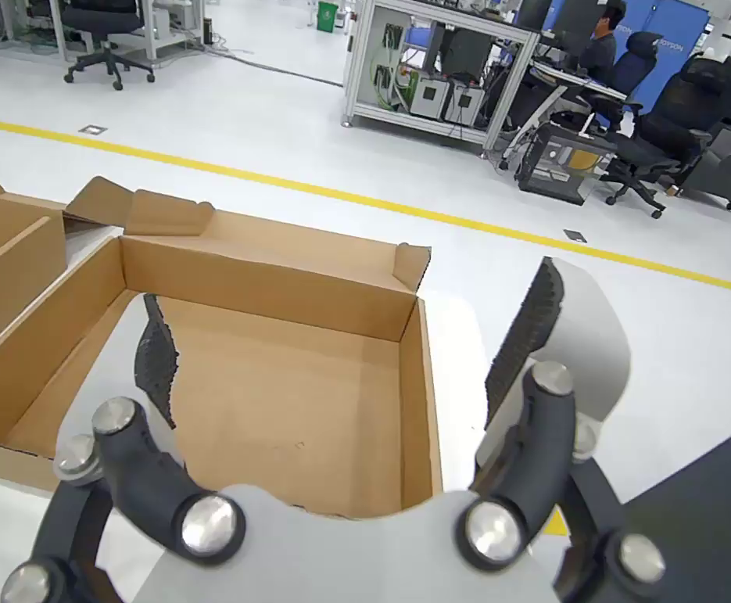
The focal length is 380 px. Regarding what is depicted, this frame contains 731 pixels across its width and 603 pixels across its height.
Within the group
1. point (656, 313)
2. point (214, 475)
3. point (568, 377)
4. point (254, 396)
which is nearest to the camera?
point (568, 377)

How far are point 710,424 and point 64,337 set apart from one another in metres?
2.020

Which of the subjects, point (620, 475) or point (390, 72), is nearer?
point (620, 475)

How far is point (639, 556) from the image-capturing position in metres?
0.067

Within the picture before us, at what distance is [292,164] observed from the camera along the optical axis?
2211 millimetres

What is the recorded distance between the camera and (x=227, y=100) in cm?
275.5

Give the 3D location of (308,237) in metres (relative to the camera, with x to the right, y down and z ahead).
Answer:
(-0.100, -0.102, 0.601)

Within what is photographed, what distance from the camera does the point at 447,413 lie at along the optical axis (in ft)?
1.231

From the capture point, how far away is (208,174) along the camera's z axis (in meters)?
1.936

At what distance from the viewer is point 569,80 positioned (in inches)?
98.66

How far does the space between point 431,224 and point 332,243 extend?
1528mm

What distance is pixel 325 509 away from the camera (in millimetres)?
285

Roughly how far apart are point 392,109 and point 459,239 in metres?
1.590

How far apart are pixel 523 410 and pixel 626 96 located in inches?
140.96

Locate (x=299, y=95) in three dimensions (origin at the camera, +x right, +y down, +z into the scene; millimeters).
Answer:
(-619, -1807, 3158)

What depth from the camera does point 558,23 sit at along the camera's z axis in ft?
8.605

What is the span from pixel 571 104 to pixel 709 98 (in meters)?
1.102

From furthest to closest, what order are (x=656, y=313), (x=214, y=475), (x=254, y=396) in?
(x=656, y=313), (x=254, y=396), (x=214, y=475)

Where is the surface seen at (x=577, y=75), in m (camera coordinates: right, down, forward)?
(1.535, -1.639, 2.578)

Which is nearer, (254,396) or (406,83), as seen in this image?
(254,396)

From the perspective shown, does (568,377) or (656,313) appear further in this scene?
(656,313)

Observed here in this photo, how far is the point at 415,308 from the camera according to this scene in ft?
1.290

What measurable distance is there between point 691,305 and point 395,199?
1.748 m
